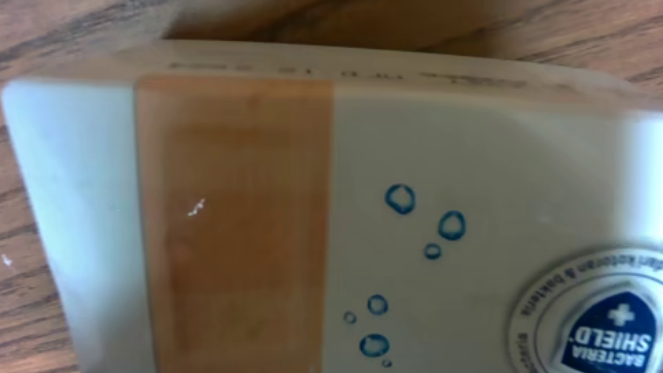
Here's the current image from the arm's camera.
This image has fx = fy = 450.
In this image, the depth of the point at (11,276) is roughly 9.1 centimeters.
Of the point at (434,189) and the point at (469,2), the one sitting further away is the point at (469,2).
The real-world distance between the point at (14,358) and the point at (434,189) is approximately 10.3 centimeters.
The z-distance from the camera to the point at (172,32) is 7.5 centimeters.
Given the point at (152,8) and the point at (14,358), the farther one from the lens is the point at (14,358).
